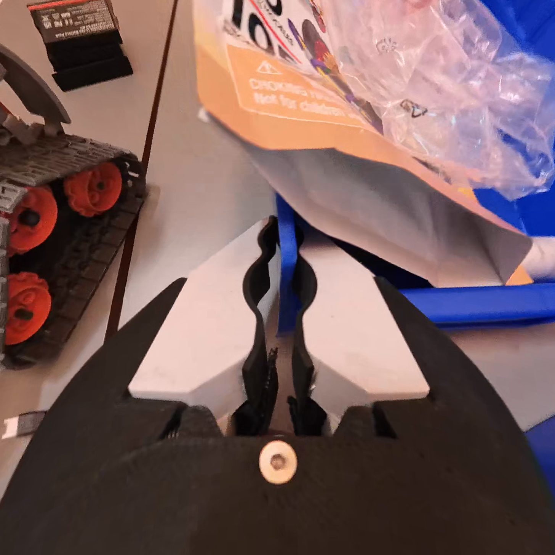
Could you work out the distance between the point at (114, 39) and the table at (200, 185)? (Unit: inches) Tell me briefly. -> Around 5.1 in, point to point.
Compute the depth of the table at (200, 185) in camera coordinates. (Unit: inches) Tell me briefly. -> 8.4 in, roughly.
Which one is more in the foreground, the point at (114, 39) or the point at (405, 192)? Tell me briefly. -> I'd say the point at (405, 192).
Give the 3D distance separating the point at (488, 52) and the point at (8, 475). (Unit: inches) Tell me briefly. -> Roughly 13.8 in.
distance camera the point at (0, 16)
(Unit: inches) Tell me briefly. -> 9.7 in, roughly.
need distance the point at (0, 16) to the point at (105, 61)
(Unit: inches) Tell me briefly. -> About 4.8 in apart.
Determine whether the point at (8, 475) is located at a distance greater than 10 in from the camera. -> nope
